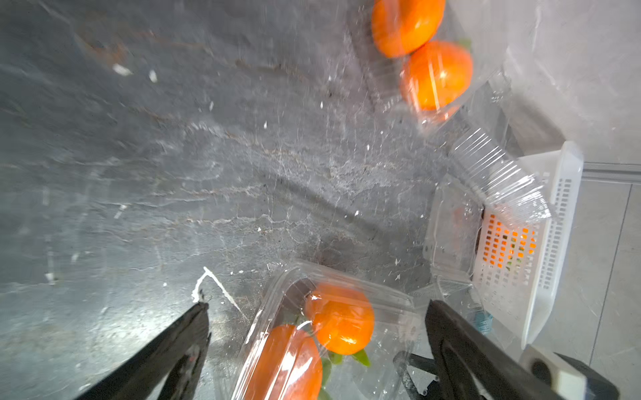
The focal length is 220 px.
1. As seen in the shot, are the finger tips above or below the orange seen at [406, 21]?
below
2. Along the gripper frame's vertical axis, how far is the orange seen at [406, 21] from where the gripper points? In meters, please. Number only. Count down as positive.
-0.120
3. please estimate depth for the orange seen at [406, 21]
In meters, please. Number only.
0.177
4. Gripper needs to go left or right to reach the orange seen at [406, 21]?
right
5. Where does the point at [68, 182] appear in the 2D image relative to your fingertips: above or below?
above
